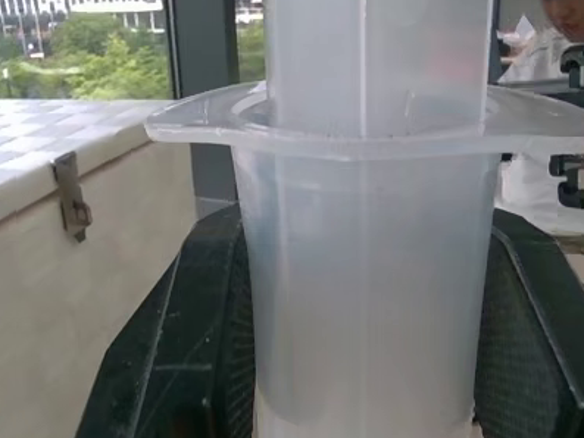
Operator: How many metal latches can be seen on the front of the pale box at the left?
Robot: There is one metal latch.
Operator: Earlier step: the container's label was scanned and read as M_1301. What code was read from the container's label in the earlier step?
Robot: M_1301
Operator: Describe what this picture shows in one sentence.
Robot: A translucent plastic container with a wide rim stands in the centre between dark gripper parts, with a pale latched box on the left and windows looking out on greenery behind.
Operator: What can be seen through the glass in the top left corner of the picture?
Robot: Green trees and part of a building can be seen there.
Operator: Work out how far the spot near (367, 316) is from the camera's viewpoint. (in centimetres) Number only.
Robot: 7.5
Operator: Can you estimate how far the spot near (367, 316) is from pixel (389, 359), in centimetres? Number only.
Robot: 0.7
